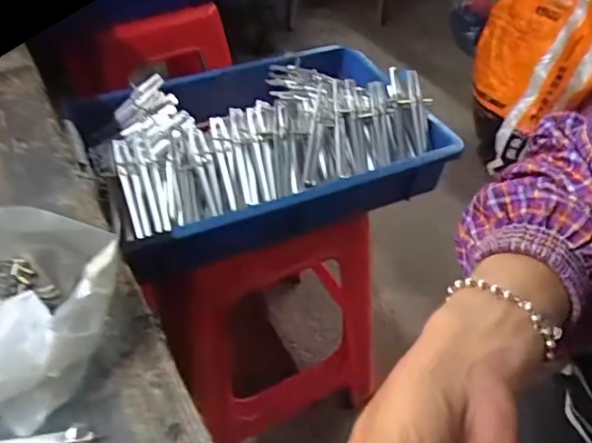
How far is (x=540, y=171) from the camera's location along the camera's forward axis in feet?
1.10

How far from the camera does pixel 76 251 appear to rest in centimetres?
35.1

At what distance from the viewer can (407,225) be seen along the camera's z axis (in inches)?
43.19

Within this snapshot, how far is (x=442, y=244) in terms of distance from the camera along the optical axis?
3.754 feet

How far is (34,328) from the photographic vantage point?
12.02 inches

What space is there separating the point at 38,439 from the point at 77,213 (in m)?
0.18

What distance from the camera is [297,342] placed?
3.353 ft

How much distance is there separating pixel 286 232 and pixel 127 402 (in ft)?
1.04

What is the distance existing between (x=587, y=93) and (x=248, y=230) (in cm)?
109.2

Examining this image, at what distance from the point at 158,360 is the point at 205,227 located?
21.0 cm

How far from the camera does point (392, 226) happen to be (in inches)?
42.94

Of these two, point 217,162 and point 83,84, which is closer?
point 217,162

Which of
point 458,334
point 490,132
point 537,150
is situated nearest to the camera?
point 458,334

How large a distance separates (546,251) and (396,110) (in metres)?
0.36

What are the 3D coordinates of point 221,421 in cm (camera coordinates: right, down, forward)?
(-12.6, 33.6, 87.3)

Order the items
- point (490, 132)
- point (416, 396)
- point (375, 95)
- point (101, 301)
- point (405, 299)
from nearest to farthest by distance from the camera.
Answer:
point (416, 396)
point (101, 301)
point (375, 95)
point (405, 299)
point (490, 132)

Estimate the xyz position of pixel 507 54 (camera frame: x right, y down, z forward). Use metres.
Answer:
(0.540, -0.429, 1.332)

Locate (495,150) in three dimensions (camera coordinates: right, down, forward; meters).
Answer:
(0.530, -0.189, 1.383)

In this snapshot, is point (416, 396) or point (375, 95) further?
point (375, 95)

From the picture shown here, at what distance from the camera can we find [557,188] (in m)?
0.32

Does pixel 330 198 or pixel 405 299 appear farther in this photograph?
pixel 405 299

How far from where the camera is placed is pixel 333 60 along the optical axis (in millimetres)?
742

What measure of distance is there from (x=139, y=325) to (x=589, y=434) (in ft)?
0.96
